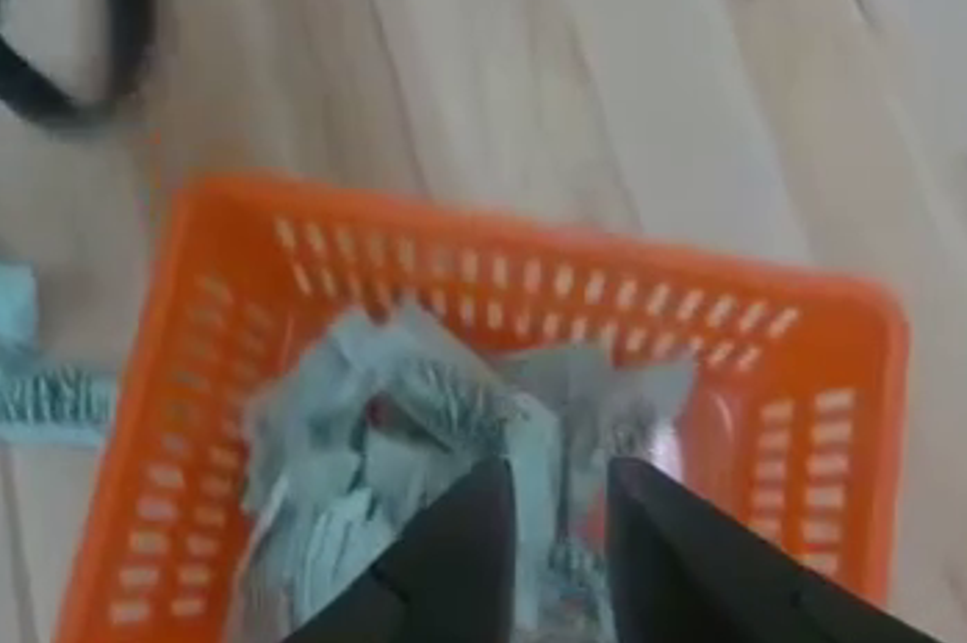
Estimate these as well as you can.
Operator: For a person standing where the camera is and facing the same way, which hand, left or right, is farther from the orange bin at [284, 250]?
Robot: Right
Operator: If you were moving the orange bin at [284, 250] instead, would you move it left or right, as the camera sees it, to put it dead centre?
Robot: Right
